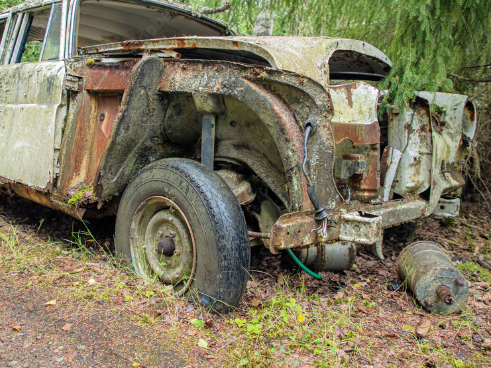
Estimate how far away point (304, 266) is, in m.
2.916
